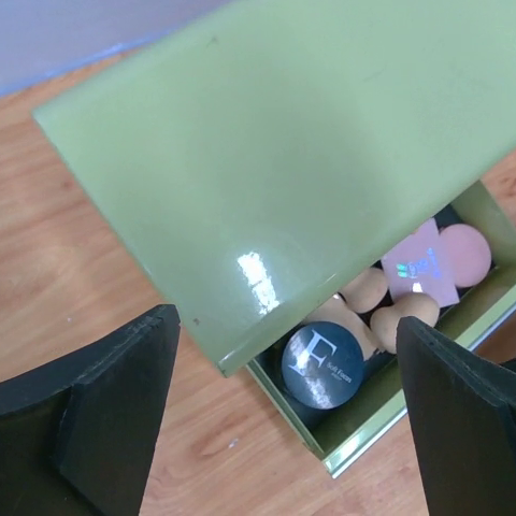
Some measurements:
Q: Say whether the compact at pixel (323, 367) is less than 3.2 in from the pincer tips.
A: no
